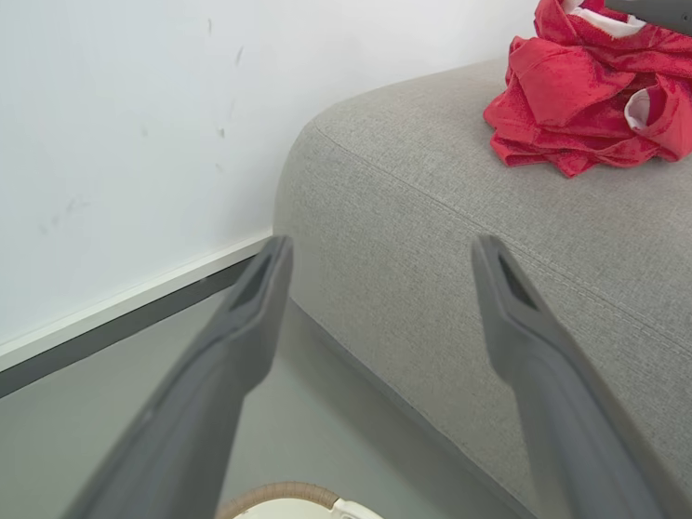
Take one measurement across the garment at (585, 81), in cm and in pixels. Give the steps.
Physical size ≈ 15.4 cm
Endpoints: (534, 27), (656, 156)
Size in pixels = √((656 − 534)² + (156 − 27)²) = 178 px
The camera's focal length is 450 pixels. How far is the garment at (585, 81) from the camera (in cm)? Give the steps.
Distance = focal length × physical size / size in pixels = 450 × 15.4 / 178 = 38.9 cm
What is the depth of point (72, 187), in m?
0.45
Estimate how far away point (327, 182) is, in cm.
44.2
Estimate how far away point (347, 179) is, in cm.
42.7
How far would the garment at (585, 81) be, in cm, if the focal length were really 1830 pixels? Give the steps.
Distance = focal length × physical size / size in pixels = 1830 × 15.4 / 178 = 158.3 cm
